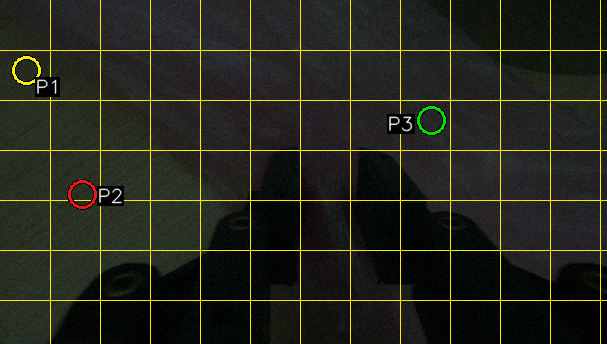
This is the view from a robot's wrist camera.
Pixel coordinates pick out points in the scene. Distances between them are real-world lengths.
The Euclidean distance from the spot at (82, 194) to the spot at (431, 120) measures 13.0 centimetres.
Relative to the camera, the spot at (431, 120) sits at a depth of 11.1 centimetres.
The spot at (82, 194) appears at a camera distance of 11.3 centimetres.
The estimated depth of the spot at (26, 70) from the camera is 14.1 centimetres.
